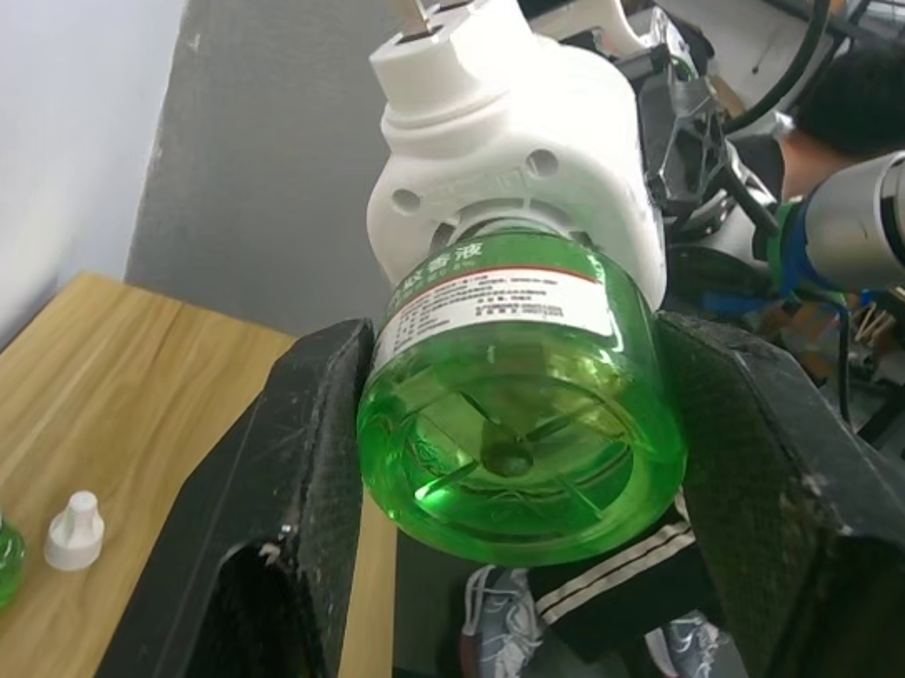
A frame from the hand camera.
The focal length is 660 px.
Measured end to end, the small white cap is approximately 0.04 meters.
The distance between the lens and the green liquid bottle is 0.08 meters.
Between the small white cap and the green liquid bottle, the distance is 0.35 meters.
